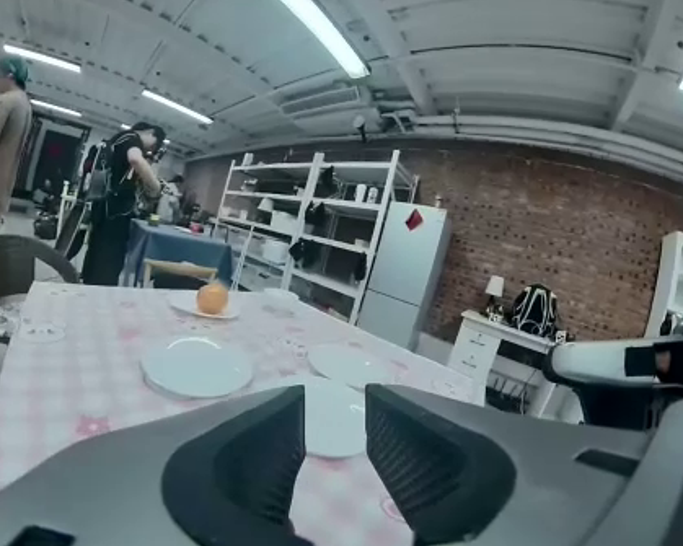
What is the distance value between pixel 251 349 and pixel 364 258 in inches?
75.07

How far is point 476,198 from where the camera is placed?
241.8 centimetres

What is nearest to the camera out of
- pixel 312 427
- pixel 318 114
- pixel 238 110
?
pixel 312 427

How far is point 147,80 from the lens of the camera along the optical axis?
102.85 inches

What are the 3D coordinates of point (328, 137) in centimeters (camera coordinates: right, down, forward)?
(-18.3, -202.7, 339.8)

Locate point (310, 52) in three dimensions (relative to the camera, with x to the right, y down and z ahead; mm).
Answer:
(-308, -2344, 2076)

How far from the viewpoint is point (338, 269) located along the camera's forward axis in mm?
3212

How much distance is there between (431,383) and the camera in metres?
0.470

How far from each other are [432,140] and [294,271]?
2297 mm

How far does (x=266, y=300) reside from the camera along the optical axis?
65.1 cm

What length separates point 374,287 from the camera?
2.273 meters

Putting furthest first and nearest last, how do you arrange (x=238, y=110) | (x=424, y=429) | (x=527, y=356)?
(x=238, y=110) → (x=527, y=356) → (x=424, y=429)

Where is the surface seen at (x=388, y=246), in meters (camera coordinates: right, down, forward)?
(0.432, -0.237, 2.221)

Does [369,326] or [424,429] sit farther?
[369,326]

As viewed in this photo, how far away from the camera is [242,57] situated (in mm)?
2248

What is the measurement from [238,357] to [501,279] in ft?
7.973

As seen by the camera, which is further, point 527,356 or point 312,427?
point 527,356

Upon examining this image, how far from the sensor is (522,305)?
1760mm

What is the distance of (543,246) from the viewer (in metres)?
2.054

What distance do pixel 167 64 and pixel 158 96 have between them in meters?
0.523

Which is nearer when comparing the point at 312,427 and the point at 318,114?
the point at 312,427

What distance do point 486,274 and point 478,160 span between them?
126.8cm

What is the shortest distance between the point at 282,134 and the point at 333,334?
14.927 feet
